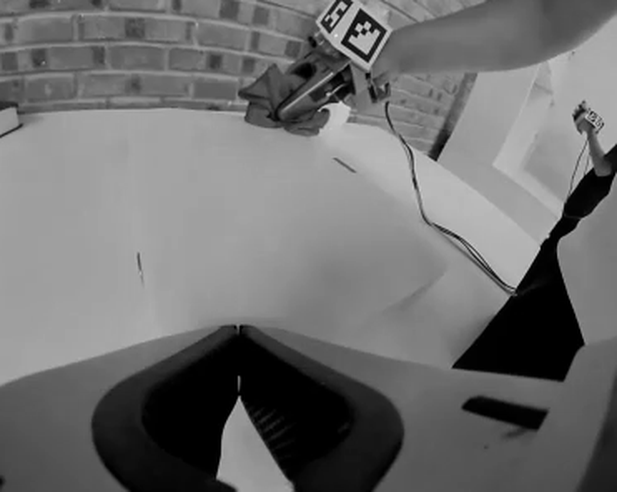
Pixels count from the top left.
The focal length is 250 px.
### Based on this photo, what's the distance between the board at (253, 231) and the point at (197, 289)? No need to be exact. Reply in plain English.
6cm or so.

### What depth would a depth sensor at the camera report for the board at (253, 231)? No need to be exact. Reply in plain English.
Close to 18cm.

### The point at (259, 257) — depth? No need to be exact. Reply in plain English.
Around 17cm.

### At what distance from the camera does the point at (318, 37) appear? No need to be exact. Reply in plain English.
Roughly 29cm.

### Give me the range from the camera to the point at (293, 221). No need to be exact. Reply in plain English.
Maybe 21cm.

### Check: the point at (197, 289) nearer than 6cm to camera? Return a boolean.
false

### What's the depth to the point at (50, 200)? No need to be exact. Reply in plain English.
Close to 18cm.

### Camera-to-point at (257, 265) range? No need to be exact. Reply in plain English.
I'd say 16cm.

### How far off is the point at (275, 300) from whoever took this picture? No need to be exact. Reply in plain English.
Somewhere near 15cm.

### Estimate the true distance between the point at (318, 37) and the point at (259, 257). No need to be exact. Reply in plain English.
Straight line: 33cm.

